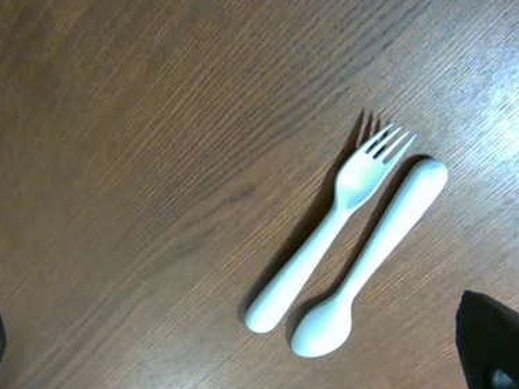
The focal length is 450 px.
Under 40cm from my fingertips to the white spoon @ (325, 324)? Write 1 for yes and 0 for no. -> 1
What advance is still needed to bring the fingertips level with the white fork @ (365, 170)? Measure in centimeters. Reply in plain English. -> In the pointing direction, the distance still to close between the jaws and the white fork @ (365, 170) is 15.7cm.
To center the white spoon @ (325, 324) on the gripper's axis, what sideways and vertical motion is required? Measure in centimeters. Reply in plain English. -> The sideways and vertical offset from the gripper's axis to the white spoon @ (325, 324) is 6.9cm to the right and 15.0cm down.
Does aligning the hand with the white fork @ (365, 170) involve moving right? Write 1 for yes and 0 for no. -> 1
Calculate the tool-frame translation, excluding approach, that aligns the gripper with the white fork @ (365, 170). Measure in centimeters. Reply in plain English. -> To line the gripper up with the white fork @ (365, 170) in its own frame, it should move 8.2cm to the right and 4.2cm down.
